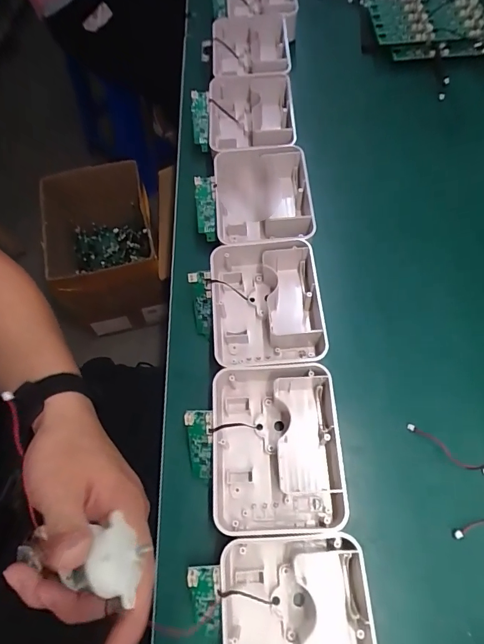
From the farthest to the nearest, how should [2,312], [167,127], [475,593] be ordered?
1. [167,127]
2. [2,312]
3. [475,593]

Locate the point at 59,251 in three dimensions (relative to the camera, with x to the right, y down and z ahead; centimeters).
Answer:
(-53.4, -20.7, 120.1)

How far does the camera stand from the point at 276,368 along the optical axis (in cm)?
34.8

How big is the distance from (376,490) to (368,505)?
0.014 meters

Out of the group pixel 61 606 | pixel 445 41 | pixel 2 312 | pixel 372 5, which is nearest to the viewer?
pixel 61 606

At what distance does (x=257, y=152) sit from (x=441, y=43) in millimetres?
312

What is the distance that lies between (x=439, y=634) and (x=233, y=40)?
2.289 ft

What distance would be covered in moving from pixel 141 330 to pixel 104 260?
23.1 centimetres

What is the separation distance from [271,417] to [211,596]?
14.0 centimetres

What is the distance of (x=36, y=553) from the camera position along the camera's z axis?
0.800ft

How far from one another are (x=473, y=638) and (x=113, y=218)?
1.179m

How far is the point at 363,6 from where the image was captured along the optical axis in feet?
2.116

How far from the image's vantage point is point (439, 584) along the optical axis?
0.313 m

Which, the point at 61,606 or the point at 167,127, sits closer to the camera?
the point at 61,606

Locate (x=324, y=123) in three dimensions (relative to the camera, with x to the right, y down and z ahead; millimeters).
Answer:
(177, -423, 873)

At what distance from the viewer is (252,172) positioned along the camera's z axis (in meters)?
0.462

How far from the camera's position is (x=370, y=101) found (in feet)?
2.290

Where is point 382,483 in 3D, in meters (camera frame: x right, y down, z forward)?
(0.120, 0.137, 0.348)

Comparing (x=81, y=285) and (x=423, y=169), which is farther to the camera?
(x=81, y=285)

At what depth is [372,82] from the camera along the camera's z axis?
648mm

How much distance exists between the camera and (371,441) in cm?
36.2

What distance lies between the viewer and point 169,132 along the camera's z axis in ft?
4.278
